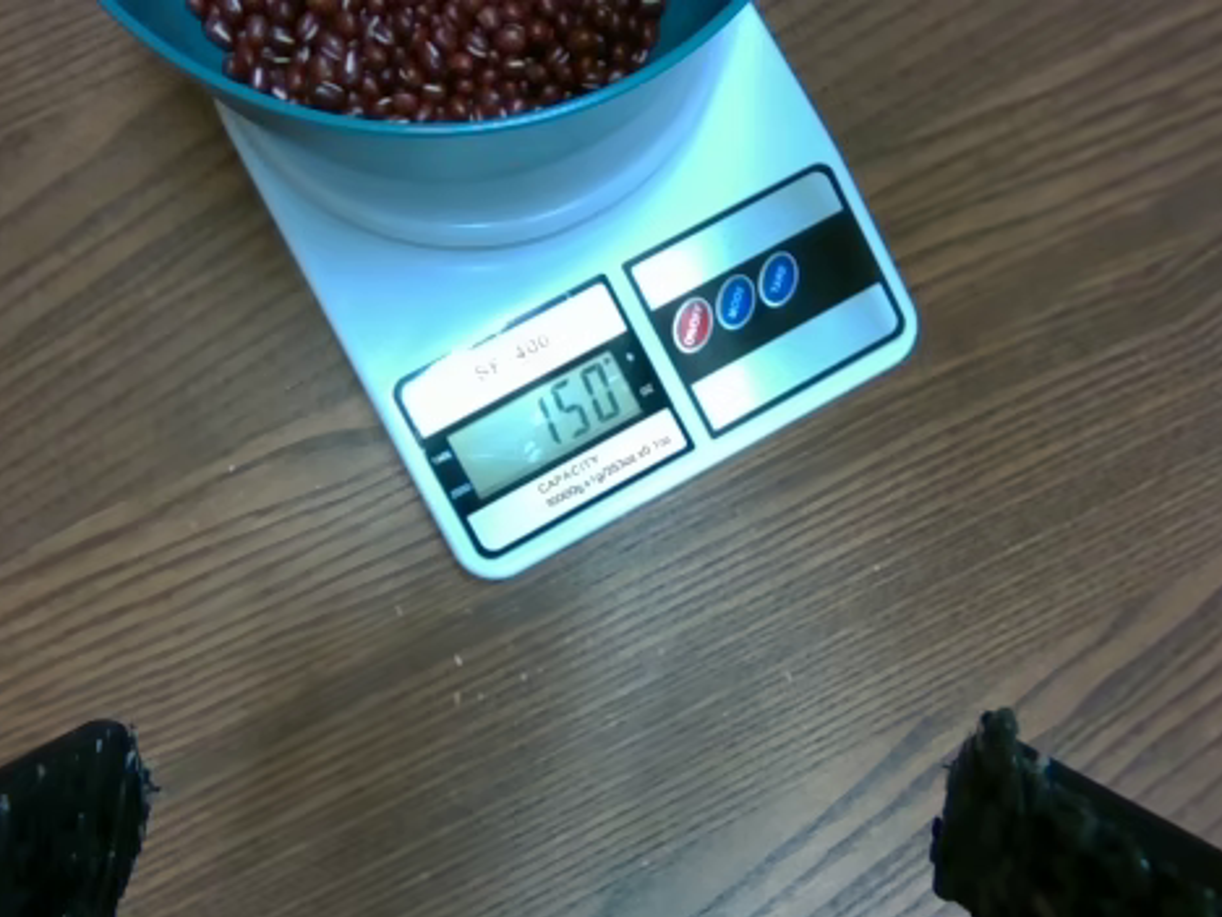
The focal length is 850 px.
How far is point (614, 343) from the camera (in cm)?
23.8
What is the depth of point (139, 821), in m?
0.096
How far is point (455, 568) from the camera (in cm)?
25.0
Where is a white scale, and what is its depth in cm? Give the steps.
Location: (588, 338)
Opposite edges: (349, 353), (811, 106)
Apparent size = √((811 - 349)² + (353 - 106)²) = 524 px
Actual size ≈ 15.0 cm
Distance = focal length × actual size / apparent size = 850 × 15.0 / 524 = 24.3 cm
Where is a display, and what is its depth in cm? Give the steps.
Location: (575, 406)
Opposite edges: (462, 468), (626, 381)
Apparent size = √((626 - 462)² + (468 - 381)²) = 186 px
Actual size ≈ 5.2 cm
Distance = focal length × actual size / apparent size = 850 × 5.2 / 186 = 23.8 cm
